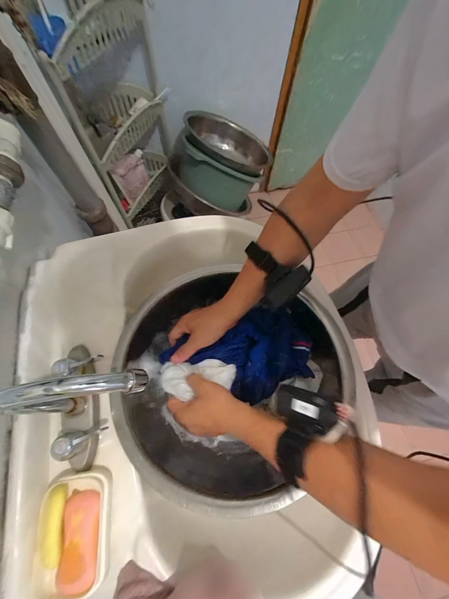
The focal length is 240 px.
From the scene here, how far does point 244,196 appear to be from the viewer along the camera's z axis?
3.546ft

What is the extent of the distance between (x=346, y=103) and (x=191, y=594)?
167.4cm

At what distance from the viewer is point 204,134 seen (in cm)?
107.8

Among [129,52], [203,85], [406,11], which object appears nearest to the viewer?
[406,11]

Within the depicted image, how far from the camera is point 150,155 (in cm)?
120.4

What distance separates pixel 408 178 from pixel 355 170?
0.053 metres

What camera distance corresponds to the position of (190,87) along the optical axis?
109.2 centimetres

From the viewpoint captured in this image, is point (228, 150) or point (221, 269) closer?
point (221, 269)

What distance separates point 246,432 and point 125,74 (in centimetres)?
119.8

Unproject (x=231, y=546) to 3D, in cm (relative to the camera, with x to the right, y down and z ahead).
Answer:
(1.1, 38.3, 37.8)

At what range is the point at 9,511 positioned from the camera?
307 mm

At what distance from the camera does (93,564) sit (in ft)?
0.929

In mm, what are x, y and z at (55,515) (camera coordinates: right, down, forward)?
(-204, 260, 294)

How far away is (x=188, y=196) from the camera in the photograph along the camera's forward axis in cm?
113.7

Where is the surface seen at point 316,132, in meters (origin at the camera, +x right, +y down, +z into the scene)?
(0.484, -0.880, 1.284)

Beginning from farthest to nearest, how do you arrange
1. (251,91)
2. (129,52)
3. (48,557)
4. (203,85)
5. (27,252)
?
(251,91)
(203,85)
(129,52)
(27,252)
(48,557)

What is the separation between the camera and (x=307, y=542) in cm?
36.5

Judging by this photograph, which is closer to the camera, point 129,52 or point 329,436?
point 329,436

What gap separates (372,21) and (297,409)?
4.711ft

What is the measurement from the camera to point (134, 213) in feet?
3.771

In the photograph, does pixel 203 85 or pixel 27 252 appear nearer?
pixel 27 252

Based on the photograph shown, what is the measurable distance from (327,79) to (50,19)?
40.57 inches

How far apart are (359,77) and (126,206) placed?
1.195m
